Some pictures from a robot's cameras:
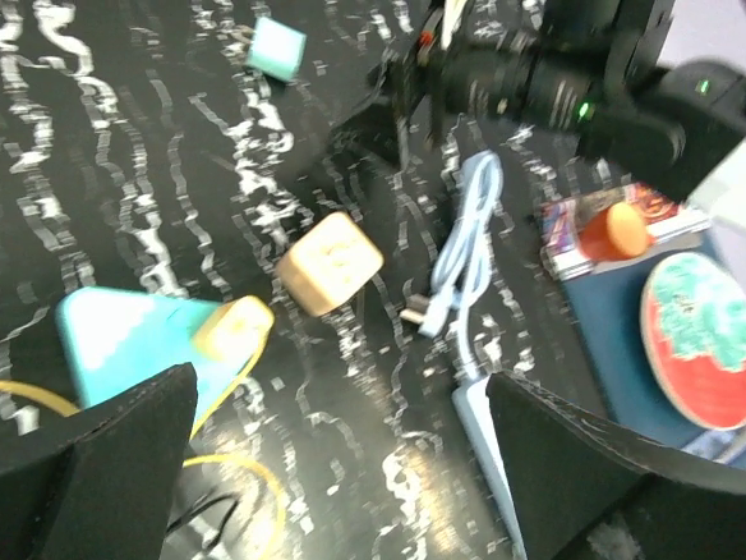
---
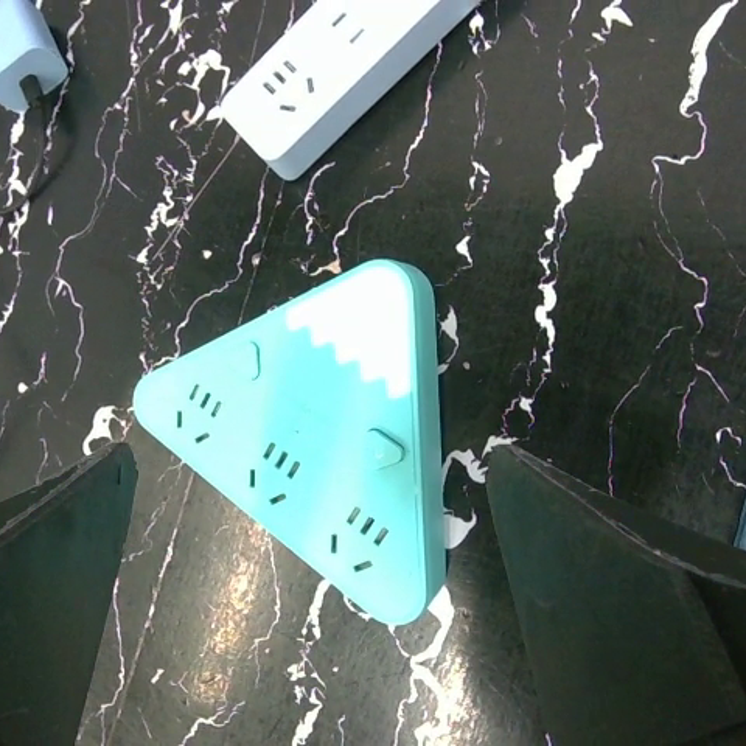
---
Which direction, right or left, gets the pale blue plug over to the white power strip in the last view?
right
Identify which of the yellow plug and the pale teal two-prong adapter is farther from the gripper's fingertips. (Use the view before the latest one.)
pale teal two-prong adapter
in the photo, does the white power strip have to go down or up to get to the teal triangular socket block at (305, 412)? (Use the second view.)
down
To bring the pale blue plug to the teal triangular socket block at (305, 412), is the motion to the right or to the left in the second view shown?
right
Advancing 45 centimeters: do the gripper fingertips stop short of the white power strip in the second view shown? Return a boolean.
False
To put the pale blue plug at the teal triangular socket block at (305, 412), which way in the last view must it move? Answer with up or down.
down
